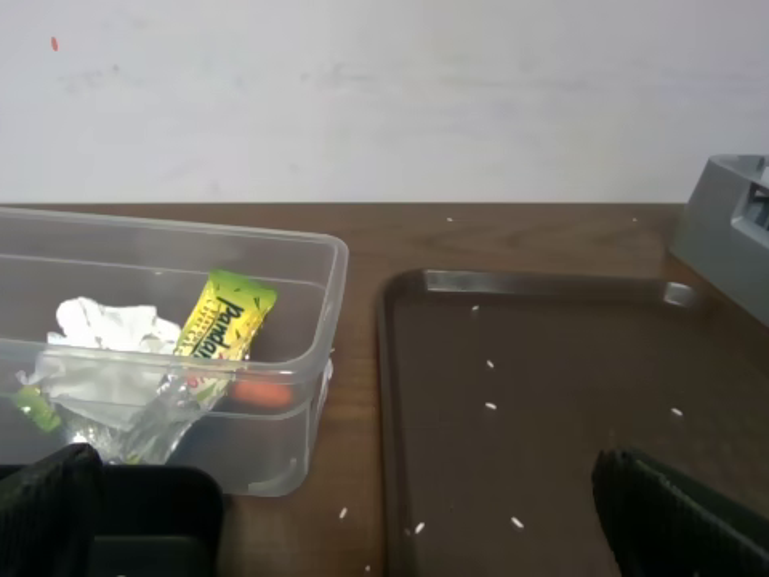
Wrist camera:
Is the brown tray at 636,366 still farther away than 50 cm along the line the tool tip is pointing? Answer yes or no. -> No
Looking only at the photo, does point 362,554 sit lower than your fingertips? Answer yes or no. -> Yes
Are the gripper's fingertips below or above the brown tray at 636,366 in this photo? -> Below
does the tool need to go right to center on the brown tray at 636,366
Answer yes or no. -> Yes
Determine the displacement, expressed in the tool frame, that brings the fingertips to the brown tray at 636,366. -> Right: 20.8 cm, then down: 14.6 cm, then forward: 24.7 cm
